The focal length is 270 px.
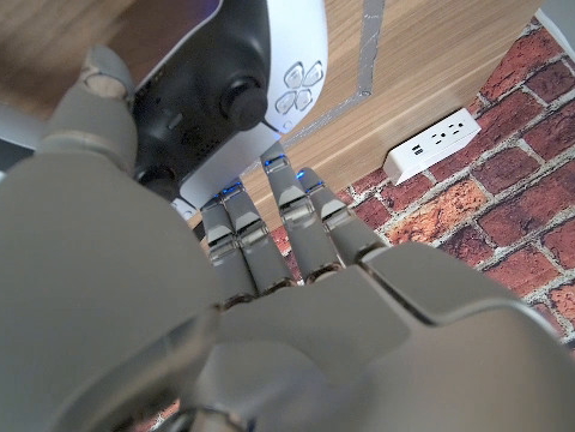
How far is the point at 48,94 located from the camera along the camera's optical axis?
14.2cm

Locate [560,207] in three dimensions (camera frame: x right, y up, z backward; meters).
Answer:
(0.437, 0.012, -0.468)

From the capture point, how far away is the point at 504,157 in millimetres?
506

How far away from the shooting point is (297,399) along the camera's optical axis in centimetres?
5.1

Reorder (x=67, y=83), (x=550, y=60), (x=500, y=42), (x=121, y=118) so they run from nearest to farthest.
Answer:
(x=121, y=118)
(x=67, y=83)
(x=500, y=42)
(x=550, y=60)

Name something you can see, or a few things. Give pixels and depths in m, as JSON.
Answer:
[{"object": "controller", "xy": [237, 84], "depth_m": 0.095}]

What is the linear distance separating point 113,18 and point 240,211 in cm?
11.0

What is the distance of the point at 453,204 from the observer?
0.517 meters

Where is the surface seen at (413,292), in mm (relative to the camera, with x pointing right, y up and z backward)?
(30, -17, -65)

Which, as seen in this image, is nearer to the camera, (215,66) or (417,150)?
(215,66)

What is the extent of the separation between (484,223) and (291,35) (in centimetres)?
52.8

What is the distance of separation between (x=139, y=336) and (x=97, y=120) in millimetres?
57

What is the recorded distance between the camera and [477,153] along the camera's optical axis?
0.523 metres

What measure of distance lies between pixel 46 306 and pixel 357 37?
0.839ft

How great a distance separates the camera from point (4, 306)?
0.036 m

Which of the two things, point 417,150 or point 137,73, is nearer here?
point 137,73

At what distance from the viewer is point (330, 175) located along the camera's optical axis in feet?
1.499

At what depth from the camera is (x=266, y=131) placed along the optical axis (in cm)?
12.4
